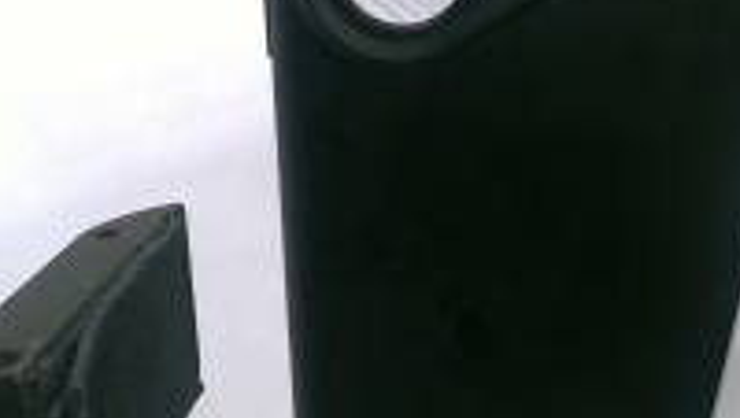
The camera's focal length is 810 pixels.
What's the camera depth reading for the surface at (x=667, y=38)? Answer in a sentence.

It's 11.1 cm away.

Depth reading at the surface at (x=223, y=368)? Answer in a sentence.

It's 21.6 cm away.

The surface at (x=490, y=75) — depth? Tell me briefly.

Roughly 11.2 cm from the viewpoint.

If I'm looking through this camera, how far away is the surface at (x=408, y=94)? Tell me briefly.

11.3 cm or so.

The surface at (x=238, y=16) or the surface at (x=542, y=349), which one's closer? Tell me briefly.

The surface at (x=542, y=349), I think.

Estimate the camera's range to the surface at (x=501, y=216). Tell me briefly.

Around 12.1 cm.

